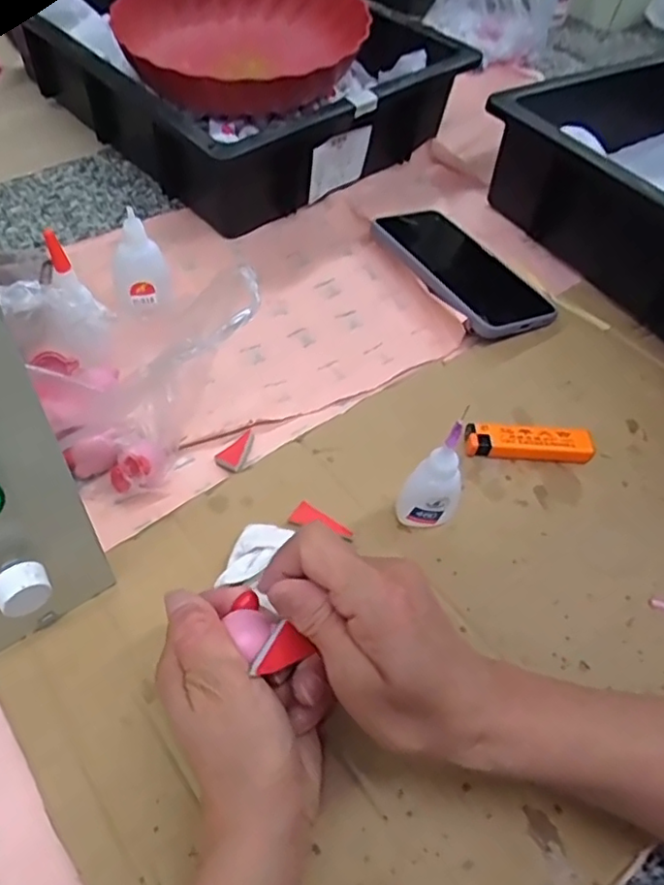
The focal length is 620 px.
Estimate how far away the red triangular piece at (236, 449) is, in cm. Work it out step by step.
Edges: (216, 465), (253, 436)
Actual size parallel to the image plane ≈ 3.2 cm
Size in the image = √((253 - 216)² + (465 - 436)²) = 47 px
Distance from the camera = focal length × actual size / size in the image = 620 × 3.2 / 47 = 42.2 cm
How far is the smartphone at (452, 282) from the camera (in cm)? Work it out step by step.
Edges: (387, 217), (529, 331)
Actual size parallel to the image plane ≈ 15.3 cm
Size in the image = √((529 - 387)² + (331 - 217)²) = 182 px
Distance from the camera = focal length × actual size / size in the image = 620 × 15.3 / 182 = 52.1 cm
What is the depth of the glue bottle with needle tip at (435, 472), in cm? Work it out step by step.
Edges: (464, 421), (404, 526)
Actual size parallel to the image plane ≈ 7.0 cm
Size in the image = √((464 - 404)² + (526 - 421)²) = 121 px
Distance from the camera = focal length × actual size / size in the image = 620 × 7.0 / 121 = 35.9 cm
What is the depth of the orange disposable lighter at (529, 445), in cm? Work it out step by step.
Edges: (464, 438), (594, 447)
Actual size parallel to the image plane ≈ 8.7 cm
Size in the image = √((594 - 464)² + (447 - 438)²) = 130 px
Distance from the camera = focal length × actual size / size in the image = 620 × 8.7 / 130 = 41.5 cm
